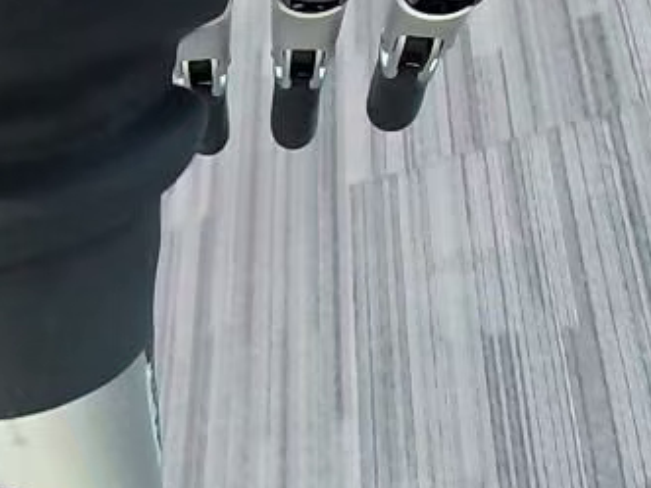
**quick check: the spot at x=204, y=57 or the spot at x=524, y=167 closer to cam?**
The spot at x=204, y=57.

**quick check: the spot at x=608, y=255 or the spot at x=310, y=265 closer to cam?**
The spot at x=608, y=255.

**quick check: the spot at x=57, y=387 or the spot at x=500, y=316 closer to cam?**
The spot at x=57, y=387.

